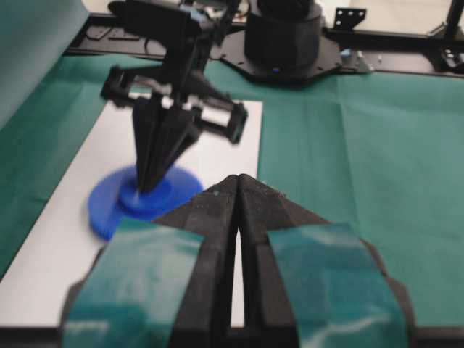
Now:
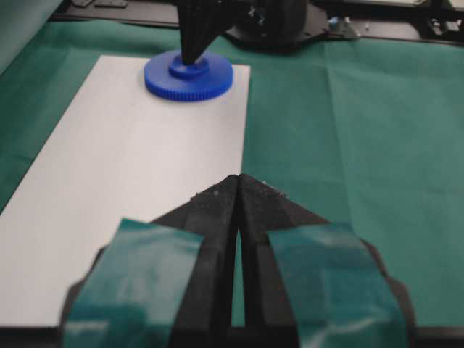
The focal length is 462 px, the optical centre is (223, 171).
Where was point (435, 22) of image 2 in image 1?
[449, 54]
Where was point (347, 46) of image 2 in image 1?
[360, 80]
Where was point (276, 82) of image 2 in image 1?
[288, 118]
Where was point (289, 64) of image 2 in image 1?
[301, 100]
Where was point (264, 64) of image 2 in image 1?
[275, 99]
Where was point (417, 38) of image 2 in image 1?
[431, 71]
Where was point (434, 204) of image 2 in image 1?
[451, 251]
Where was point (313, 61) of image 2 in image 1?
[325, 97]
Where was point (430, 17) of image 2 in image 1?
[443, 48]
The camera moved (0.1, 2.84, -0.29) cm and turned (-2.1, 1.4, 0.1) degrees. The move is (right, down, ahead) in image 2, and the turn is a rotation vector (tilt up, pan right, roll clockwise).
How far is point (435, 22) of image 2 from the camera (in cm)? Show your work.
In image 1: (449, 54)
Lens distortion: small
With the camera's turn undone = (449, 54) rotated by (2.1, -1.4, -0.1) degrees = (437, 37)
Disparity in y = 37 - 22 = 15 px
Pixels from centre = 37 - 171 = -134 px
Depth = (focal length · move down - pixels from centre · move ahead) / disparity = (462 · 2.84 - (-134) · (-0.29)) / 15 = (1312.08 - 38.86) / 15 = 1273.22 / 15 = 84.9 cm
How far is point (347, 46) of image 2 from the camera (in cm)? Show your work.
In image 1: (360, 80)
Lens distortion: small
With the camera's turn undone = (360, 80) rotated by (2.1, -1.4, -0.1) degrees = (349, 63)
Disparity in y = 63 - 46 = 17 px
Pixels from centre = 63 - 171 = -108 px
Depth = (focal length · move down - pixels from centre · move ahead) / disparity = (462 · 2.84 - (-108) · (-0.29)) / 17 = (1312.08 - 31.32) / 17 = 1280.76 / 17 = 75.3 cm
